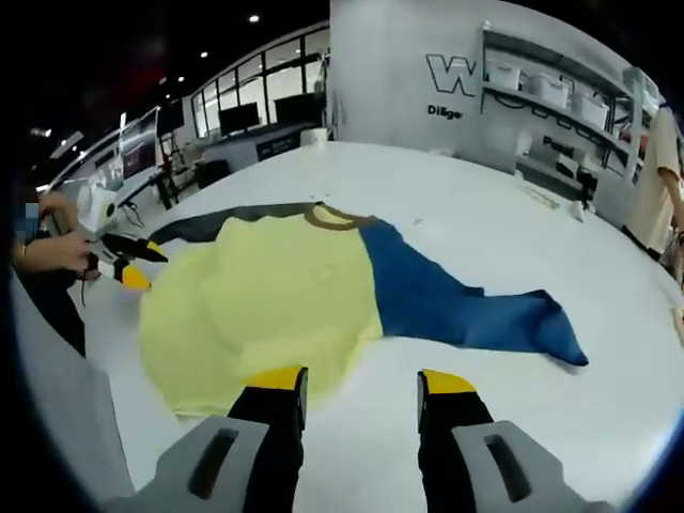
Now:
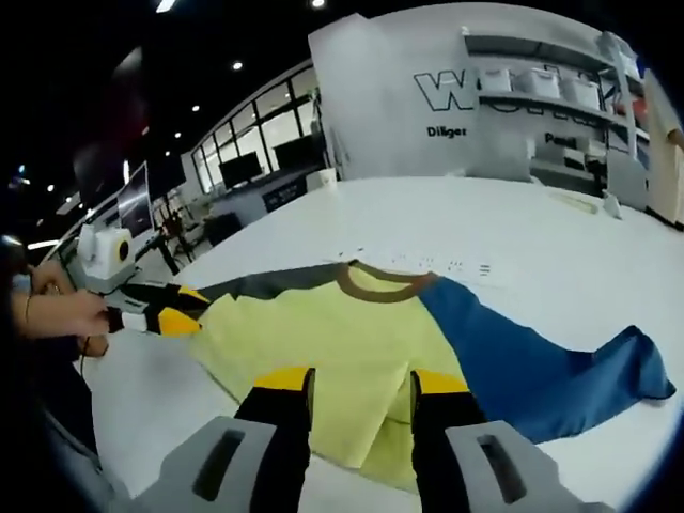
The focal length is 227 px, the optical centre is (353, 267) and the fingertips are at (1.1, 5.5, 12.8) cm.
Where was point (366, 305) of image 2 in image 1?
[319, 230]
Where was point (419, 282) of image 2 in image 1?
[361, 220]
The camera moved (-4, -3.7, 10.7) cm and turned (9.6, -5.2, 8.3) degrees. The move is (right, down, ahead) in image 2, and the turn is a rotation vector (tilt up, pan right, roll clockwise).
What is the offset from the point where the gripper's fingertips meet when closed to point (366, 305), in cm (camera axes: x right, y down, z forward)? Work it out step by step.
In image 1: (319, 230)
Lens distortion: small
With the camera's turn undone = (319, 230) rotated by (-9.6, 5.2, -8.3) degrees = (338, 272)
Parallax in y = 272 - 305 = -33 px
Pixels from centre = 272 - 267 = 5 px
Depth = (focal length * move down - pixels from centre * move ahead) / parallax = (227 * (-3.7) - 5 * 10.7) / (-33) = (-839.9 - 53.5) / (-33) = -893.4 / (-33) = 27.1 cm
Right of the camera = (x - centre x) * depth / focal length = (366 - 353) * 27.1 / 227 = 1.6 cm
Down from the camera = (y - centre y) * depth / focal length = (305 - 267) * 27.1 / 227 = 4.5 cm
From the fingertips = (right, down, depth) - fingertips = (1.6, 4.5, 27.1) - (1.1, 5.5, 12.8) = (0.5, -1.0, 14.3) cm
Between the fingers? no
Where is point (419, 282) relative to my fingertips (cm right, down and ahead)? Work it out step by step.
In image 1: (361, 220)
Lens distortion: small
With the camera's turn undone = (361, 220) rotated by (-9.6, 5.2, -8.3) degrees = (377, 256)
Parallax in x = 377 - 419 = -42 px
Pixels from centre = 377 - 353 = 24 px
Depth = (focal length * move right - pixels from centre * move ahead) / parallax = (227 * (-4) - 24 * 10.7) / (-42) = (-908 - 256.8) / (-42) = -1164.8 / (-42) = 27.7 cm
Right of the camera ≈ 8.3 cm
Down from the camera ≈ 1.9 cm
From the fingertips = (right, down, depth) - fingertips = (8.3, 1.9, 27.7) - (1.1, 5.5, 12.8) = (7.2, -3.6, 14.9) cm
Between the fingers? no
